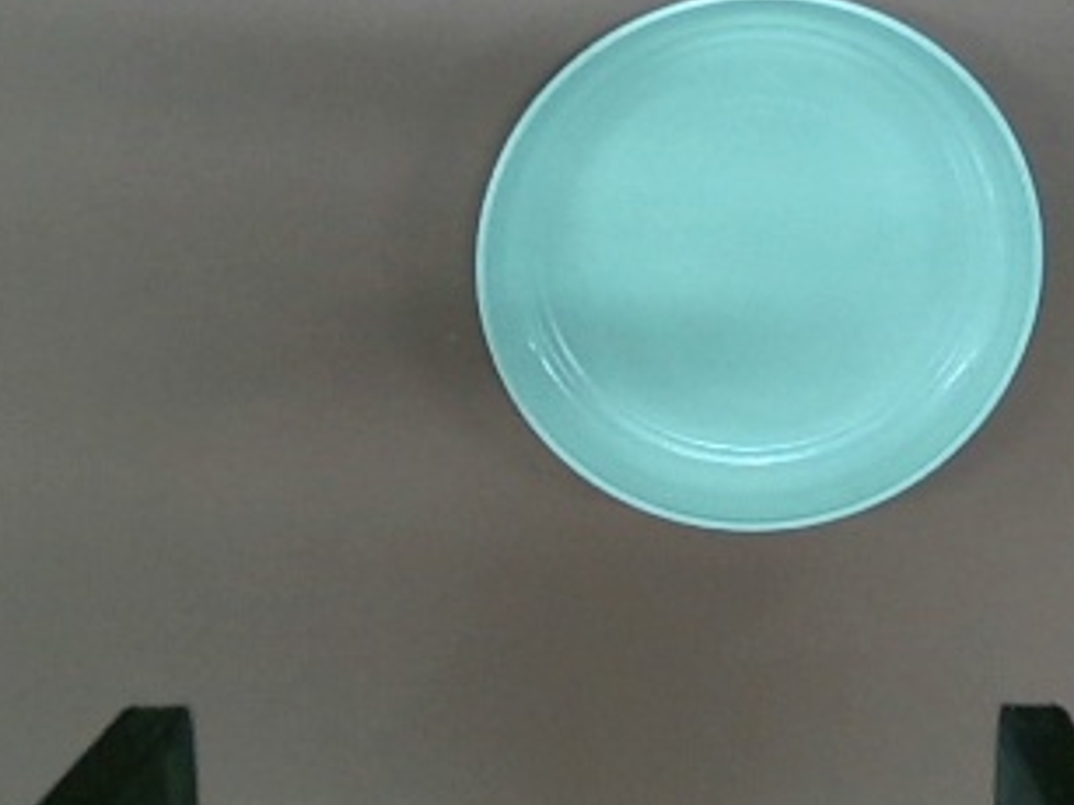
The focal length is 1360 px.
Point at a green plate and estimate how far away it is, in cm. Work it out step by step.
Position in the image: (764, 257)
Opposite edges: (561, 456), (954, 63)
Apparent size = sqrt((954 - 561)^2 + (456 - 63)^2) = 556 px
True size ≈ 19.5 cm
Depth = focal length * true size / apparent size = 1360 * 19.5 / 556 = 47.7 cm
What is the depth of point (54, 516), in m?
0.512
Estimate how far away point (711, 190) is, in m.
0.483
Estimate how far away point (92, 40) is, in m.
0.465
